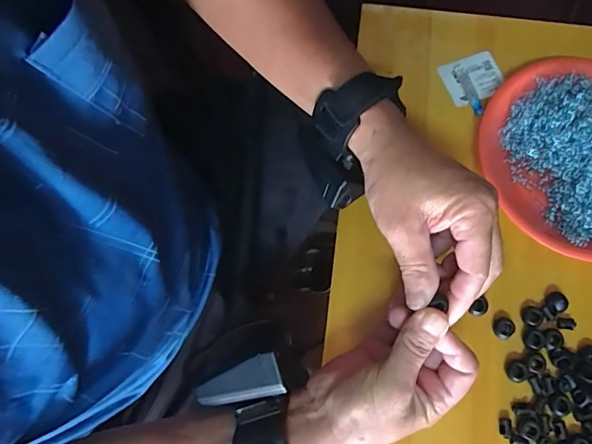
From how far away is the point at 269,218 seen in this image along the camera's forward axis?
525mm

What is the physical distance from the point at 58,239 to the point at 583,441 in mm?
393

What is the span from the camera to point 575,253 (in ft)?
1.142

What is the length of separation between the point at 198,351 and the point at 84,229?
198 millimetres

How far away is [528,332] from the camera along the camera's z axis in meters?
0.352

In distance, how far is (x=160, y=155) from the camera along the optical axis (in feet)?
1.184

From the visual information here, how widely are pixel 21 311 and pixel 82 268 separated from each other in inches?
1.98

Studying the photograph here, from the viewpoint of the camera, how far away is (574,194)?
1.209ft

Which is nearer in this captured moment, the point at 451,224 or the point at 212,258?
the point at 451,224

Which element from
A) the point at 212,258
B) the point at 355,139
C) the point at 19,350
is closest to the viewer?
the point at 19,350

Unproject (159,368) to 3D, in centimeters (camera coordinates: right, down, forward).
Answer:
(-11.5, 12.9, 42.6)

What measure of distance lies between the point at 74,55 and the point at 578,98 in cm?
39.0

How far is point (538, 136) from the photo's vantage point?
38.9 centimetres

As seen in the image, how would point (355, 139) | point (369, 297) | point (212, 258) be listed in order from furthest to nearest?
point (212, 258) → point (369, 297) → point (355, 139)

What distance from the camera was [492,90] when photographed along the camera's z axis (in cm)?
43.3

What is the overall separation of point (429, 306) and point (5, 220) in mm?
239

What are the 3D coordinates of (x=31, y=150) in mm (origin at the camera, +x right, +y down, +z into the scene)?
(-128, -36, 251)

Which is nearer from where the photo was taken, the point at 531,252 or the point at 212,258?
the point at 531,252

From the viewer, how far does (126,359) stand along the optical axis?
1.223 feet

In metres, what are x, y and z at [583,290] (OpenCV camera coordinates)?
(0.252, 0.060, 0.364)

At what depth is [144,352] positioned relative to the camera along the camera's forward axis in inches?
14.94

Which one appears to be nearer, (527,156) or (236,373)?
(236,373)

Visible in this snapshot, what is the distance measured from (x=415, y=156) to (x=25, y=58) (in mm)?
211
